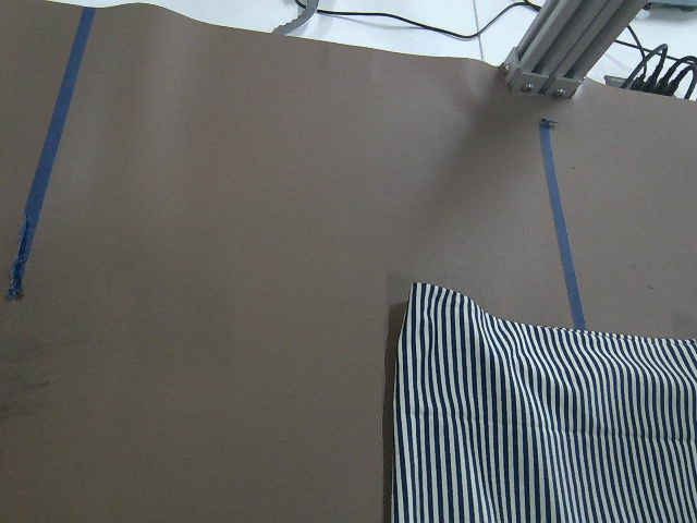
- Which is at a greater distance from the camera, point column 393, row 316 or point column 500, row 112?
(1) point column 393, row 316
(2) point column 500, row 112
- (2) point column 500, row 112
